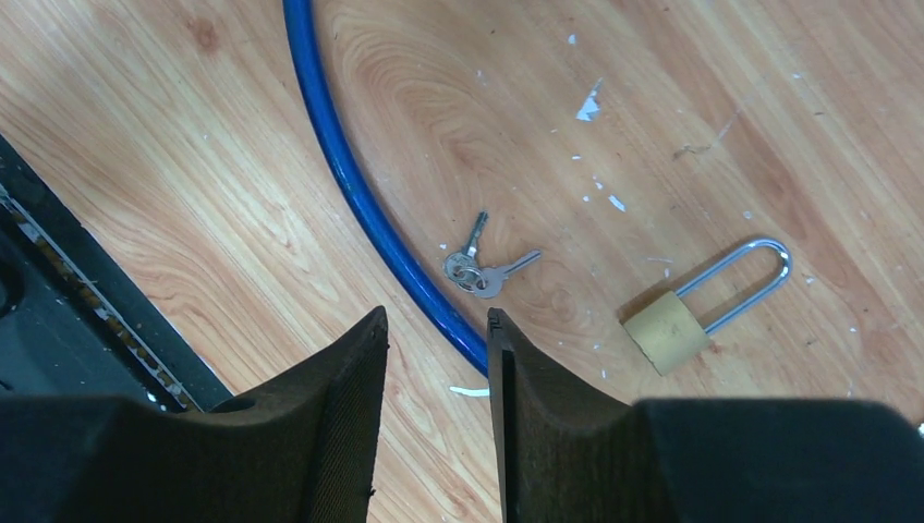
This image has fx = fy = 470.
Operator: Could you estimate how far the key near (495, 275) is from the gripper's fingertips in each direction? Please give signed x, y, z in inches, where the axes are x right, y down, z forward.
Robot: [0.9, -0.5, 2.5]
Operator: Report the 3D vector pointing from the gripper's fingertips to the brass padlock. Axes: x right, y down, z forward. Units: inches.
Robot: [3.8, 0.5, 1.9]
